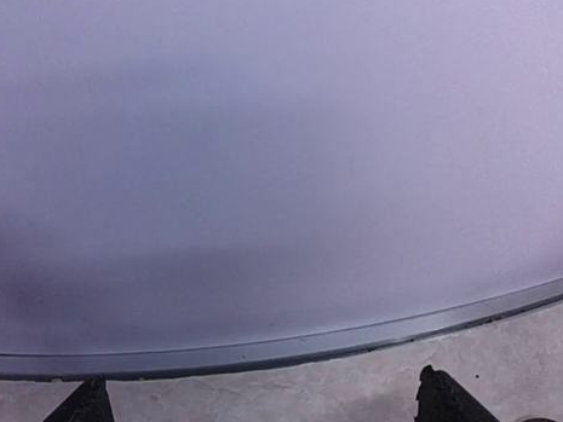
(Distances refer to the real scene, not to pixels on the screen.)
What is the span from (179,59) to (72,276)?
0.586 feet

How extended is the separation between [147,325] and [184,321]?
32mm

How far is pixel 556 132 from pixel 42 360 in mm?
481

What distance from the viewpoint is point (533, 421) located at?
292mm

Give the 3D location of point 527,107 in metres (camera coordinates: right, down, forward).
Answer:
(0.180, -0.073, 0.271)

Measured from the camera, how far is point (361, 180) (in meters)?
0.28

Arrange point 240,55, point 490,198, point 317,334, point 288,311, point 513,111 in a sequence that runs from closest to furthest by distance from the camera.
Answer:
1. point 240,55
2. point 513,111
3. point 490,198
4. point 288,311
5. point 317,334

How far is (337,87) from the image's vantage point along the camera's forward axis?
23.5 centimetres

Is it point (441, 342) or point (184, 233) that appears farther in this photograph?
point (441, 342)

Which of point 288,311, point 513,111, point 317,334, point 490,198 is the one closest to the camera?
point 513,111

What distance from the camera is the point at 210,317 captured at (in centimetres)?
34.2

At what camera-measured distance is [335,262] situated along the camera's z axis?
0.33 metres

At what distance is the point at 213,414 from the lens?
1.008ft

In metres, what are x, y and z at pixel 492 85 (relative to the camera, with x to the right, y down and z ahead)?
(0.142, -0.082, 0.254)

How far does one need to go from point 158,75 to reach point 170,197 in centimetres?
7.9

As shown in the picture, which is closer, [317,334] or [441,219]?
[441,219]

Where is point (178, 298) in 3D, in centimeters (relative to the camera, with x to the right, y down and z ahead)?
(-7.9, 6.8, 31.9)

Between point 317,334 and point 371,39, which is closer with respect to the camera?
point 371,39

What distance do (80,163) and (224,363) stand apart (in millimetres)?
214

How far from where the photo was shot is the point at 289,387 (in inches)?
13.02

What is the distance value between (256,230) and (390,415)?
0.19 m

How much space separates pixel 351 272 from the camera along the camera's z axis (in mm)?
339

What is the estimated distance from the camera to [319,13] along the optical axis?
0.21m
